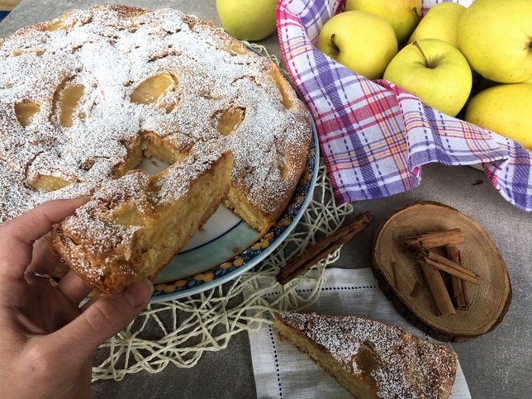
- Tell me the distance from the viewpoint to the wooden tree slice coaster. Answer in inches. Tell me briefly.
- About 15.1 inches.
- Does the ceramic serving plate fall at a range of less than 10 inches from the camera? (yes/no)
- no
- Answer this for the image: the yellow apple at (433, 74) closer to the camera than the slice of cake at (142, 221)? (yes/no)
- no
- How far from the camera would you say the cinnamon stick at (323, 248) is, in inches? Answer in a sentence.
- The cinnamon stick at (323, 248) sits about 15.1 inches away.
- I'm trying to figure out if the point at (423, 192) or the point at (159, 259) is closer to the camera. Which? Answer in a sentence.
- The point at (159, 259) is nearer the lens.
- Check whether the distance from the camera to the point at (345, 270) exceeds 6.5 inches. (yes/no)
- yes
